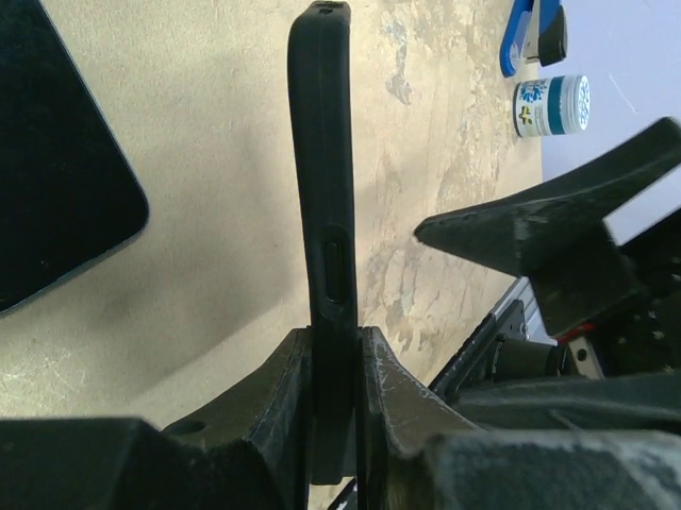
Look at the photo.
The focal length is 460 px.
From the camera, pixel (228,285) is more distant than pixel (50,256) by 7 centimeters.
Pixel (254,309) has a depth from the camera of 24 centimeters.
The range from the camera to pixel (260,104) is 23 centimeters.
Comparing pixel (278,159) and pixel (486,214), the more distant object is pixel (278,159).
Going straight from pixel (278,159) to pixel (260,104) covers 3 centimeters.
